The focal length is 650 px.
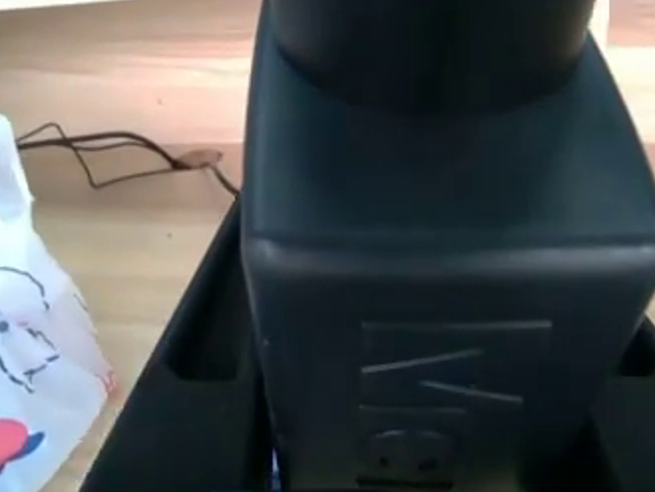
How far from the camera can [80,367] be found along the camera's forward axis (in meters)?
0.313

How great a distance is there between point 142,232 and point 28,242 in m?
0.168

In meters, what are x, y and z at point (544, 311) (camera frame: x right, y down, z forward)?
(0.019, 0.006, 0.058)

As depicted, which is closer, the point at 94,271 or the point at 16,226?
the point at 16,226

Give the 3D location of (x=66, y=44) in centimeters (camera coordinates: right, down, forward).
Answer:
(-26.7, -20.6, 65.7)

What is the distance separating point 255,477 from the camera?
0.245 ft

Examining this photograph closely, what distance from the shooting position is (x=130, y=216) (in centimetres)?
52.5

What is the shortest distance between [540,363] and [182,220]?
1.528 feet

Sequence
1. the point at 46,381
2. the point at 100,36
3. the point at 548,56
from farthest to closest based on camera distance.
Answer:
the point at 100,36
the point at 46,381
the point at 548,56

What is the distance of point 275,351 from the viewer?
0.064 metres

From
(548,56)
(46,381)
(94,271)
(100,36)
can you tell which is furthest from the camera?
(100,36)

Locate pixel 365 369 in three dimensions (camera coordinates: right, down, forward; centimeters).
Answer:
(0.4, 1.2, 6.5)

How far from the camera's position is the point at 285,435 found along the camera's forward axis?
7.5cm

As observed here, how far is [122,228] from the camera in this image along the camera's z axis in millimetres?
510

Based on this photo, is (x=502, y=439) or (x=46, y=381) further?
(x=46, y=381)

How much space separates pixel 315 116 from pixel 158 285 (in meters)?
0.383

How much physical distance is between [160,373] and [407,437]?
0.032 m

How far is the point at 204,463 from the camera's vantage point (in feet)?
0.236

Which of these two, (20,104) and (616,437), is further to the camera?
(20,104)

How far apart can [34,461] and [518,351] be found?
27.0 centimetres

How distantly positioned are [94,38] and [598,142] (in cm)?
66.6

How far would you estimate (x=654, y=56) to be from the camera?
0.465m

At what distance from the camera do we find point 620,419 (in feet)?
0.249
